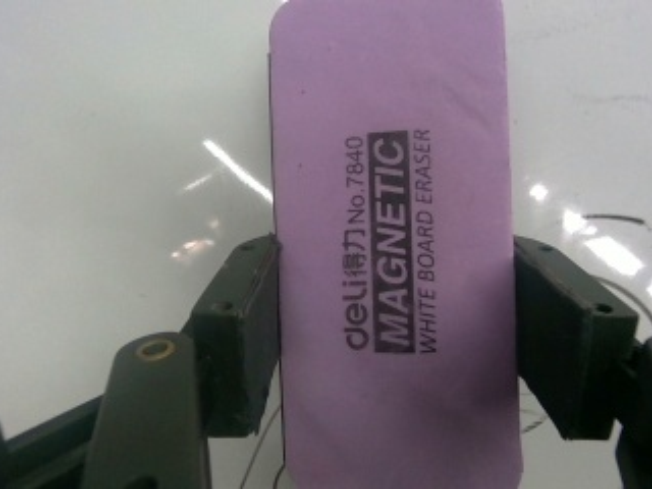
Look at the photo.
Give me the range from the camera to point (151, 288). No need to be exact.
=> 0.14 m
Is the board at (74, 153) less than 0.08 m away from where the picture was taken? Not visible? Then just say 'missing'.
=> no
